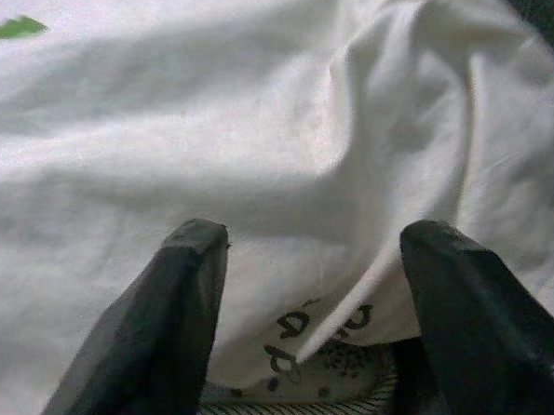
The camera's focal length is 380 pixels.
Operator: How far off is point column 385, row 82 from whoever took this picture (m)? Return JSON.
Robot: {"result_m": 0.143}
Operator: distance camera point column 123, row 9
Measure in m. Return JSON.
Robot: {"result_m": 0.157}
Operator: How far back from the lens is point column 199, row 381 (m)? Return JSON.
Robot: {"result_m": 0.077}
